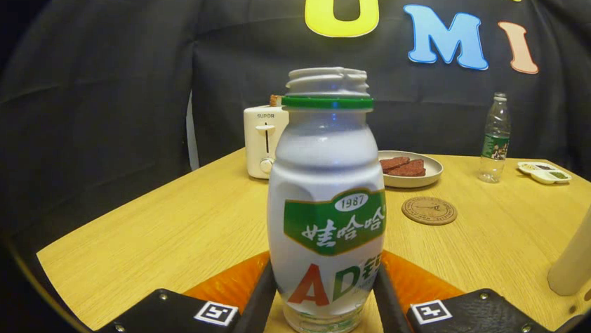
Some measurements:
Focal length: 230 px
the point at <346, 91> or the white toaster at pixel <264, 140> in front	the point at <346, 91>
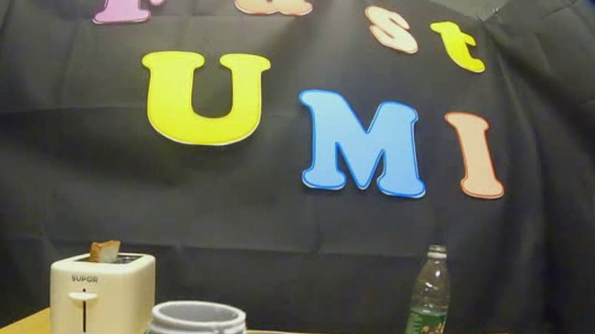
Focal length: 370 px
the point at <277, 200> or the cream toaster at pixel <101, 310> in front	the cream toaster at pixel <101, 310>
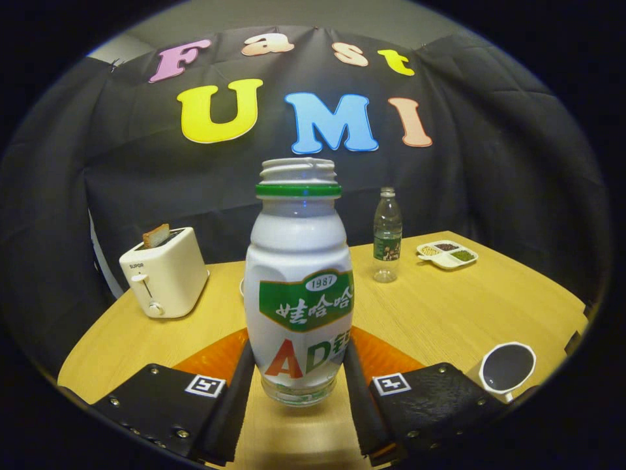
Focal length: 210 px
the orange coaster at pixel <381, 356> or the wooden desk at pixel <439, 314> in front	the orange coaster
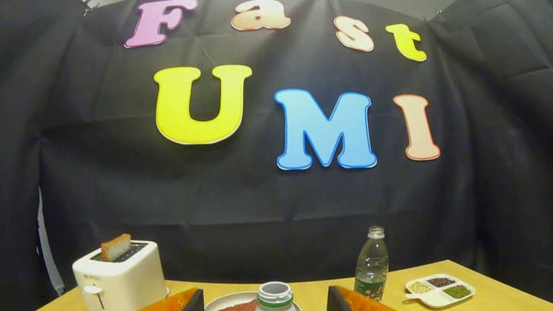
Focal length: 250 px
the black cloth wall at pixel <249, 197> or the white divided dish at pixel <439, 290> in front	the white divided dish
